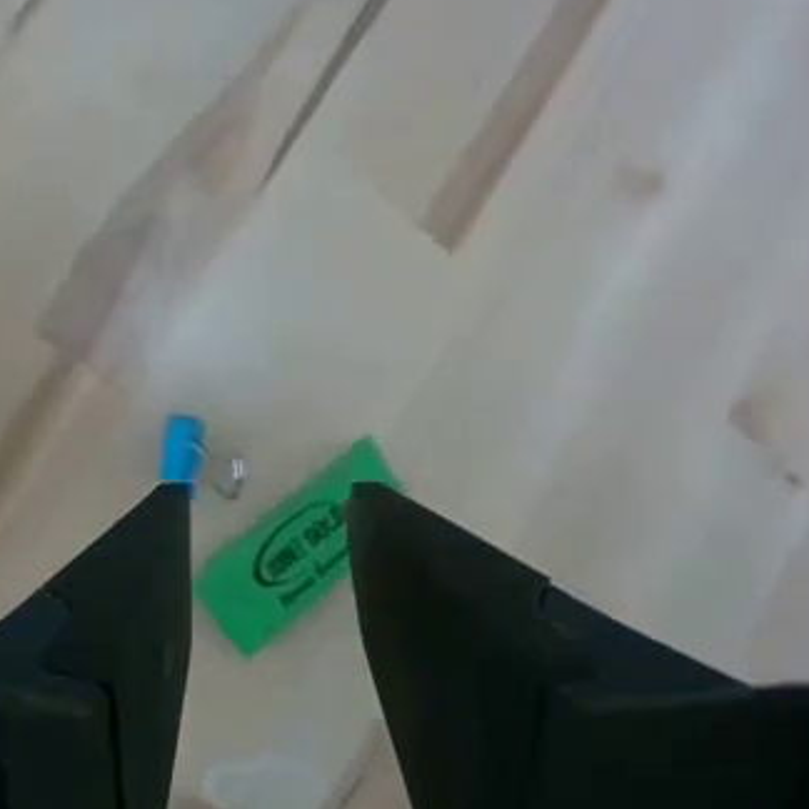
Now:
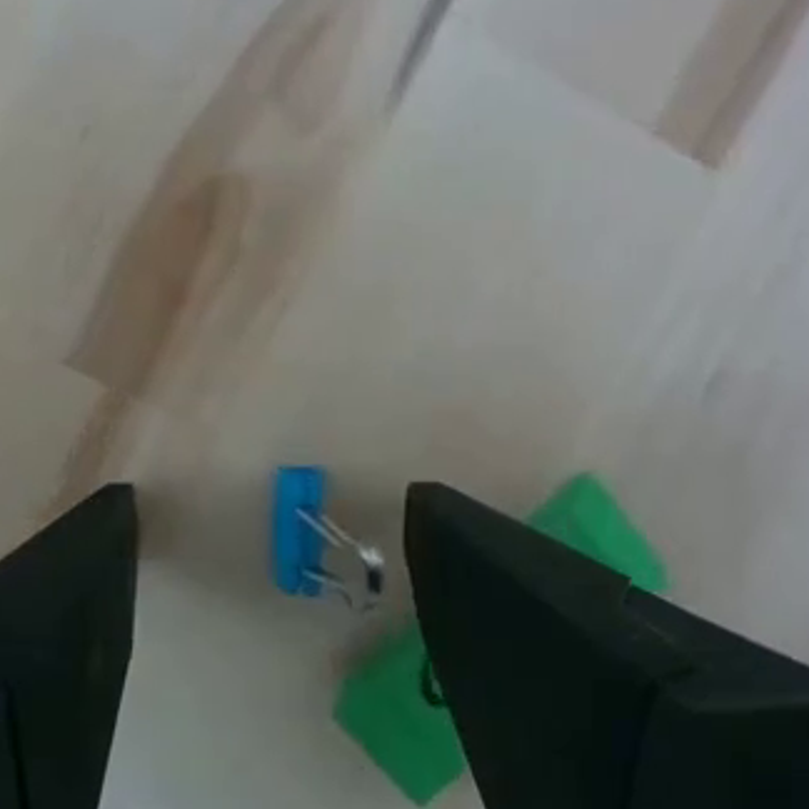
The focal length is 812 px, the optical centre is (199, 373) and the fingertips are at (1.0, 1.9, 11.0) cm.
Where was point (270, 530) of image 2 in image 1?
[161, 453]
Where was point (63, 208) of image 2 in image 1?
[44, 224]
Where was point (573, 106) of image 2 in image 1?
[374, 202]
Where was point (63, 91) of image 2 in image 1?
[55, 144]
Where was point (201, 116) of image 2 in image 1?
[144, 175]
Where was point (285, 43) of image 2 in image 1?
[204, 135]
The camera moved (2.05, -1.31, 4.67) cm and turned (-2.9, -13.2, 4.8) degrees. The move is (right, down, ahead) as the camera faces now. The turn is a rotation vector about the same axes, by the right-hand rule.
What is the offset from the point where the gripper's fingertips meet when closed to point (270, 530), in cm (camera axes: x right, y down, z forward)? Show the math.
In image 1: (161, 453)
Lens distortion: small
Corrected for the turn = (161, 453) rotated by (2.9, 13.2, -4.8) degrees = (355, 408)
Shift in y = 408 - 530 = -122 px
Pixels from centre = 408 - 373 = 35 px
Depth = (focal length * move down - pixels from centre * move ahead) / shift = (812 * (-1.31) - 35 * 4.67) / (-122) = (-1063.72 - 163.45) / (-122) = -1227.17 / (-122) = 10.1 cm
Right of the camera = (x - centre x) * depth / focal length = (270 - 199) * 10.1 / 812 = 0.9 cm
Down from the camera = (y - centre y) * depth / focal length = (530 - 373) * 10.1 / 812 = 2.0 cm
Offset = (right, down, depth) - fingertips = (0.9, 2.0, 10.1) - (1.0, 1.9, 11.0) = (-0.1, 0.1, -0.9) cm
Would the fingertips close on that exact spot? yes
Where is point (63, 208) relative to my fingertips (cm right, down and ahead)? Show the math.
In image 1: (44, 224)
Lens distortion: small
Corrected for the turn = (44, 224) rotated by (2.9, 13.2, -4.8) degrees = (219, 190)
Shift in x = 219 - 63 = 156 px
Pixels from centre = 219 - 199 = 20 px
Depth = (focal length * move right - pixels from centre * move ahead) / shift = (812 * 2.05 - 20 * 4.67) / 156 = (1664.6 - 93.4) / 156 = 1571.2 / 156 = 10.1 cm
Right of the camera = (x - centre x) * depth / focal length = (63 - 199) * 10.1 / 812 = -1.7 cm
Down from the camera = (y - centre y) * depth / focal length = (208 - 373) * 10.1 / 812 = -2.1 cm
Offset = (right, down, depth) - fingertips = (-1.7, -2.1, 10.1) - (1.0, 1.9, 11.0) = (-2.7, -4.0, -0.9) cm
Would the fingertips close on that exact spot? no
